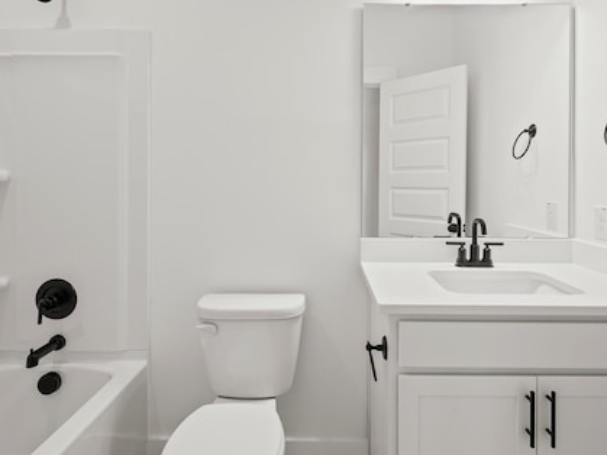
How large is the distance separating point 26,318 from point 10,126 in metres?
0.76

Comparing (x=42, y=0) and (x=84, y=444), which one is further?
(x=42, y=0)

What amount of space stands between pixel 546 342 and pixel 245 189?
1.21m

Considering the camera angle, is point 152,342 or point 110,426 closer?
point 110,426

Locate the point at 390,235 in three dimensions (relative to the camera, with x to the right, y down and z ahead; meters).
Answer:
(0.35, 0.03, 1.91)

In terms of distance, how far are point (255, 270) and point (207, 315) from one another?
11.8 inches

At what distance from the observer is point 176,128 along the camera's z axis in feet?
6.38

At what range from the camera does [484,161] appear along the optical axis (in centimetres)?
185

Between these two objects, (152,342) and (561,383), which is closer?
(561,383)

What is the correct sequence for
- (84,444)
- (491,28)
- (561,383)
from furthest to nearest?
(491,28)
(84,444)
(561,383)

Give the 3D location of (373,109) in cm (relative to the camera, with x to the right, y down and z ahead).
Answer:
(28, -47, 189)

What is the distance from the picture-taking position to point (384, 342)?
4.47 ft

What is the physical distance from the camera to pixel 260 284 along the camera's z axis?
197cm

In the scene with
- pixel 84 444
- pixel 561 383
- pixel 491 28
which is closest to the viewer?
pixel 561 383

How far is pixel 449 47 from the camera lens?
1.84 m

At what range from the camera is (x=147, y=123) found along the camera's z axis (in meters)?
1.93

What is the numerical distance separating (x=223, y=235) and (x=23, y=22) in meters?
1.16

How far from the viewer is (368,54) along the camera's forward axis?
1.87 meters

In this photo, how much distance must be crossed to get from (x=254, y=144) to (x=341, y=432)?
122cm

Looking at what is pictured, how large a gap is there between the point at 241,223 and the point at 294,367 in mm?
595

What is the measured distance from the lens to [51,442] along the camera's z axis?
139cm

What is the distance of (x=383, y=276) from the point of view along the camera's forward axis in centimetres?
163

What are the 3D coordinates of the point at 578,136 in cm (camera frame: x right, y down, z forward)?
(106, -35, 182)
